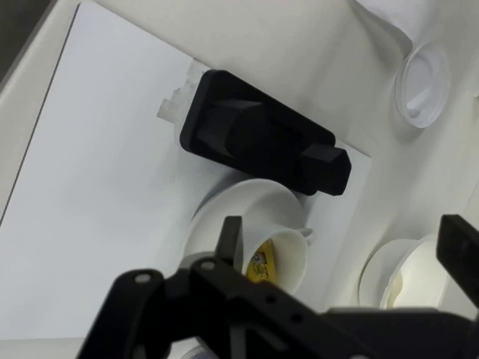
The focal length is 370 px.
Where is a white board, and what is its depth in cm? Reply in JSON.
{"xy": [92, 190], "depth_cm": 22.7}
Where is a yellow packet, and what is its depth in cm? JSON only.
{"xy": [261, 262], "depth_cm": 27.9}
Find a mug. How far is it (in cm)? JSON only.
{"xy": [293, 259], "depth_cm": 28.3}
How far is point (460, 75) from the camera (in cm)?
49.0
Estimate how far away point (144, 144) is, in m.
0.239
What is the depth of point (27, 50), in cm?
19.1
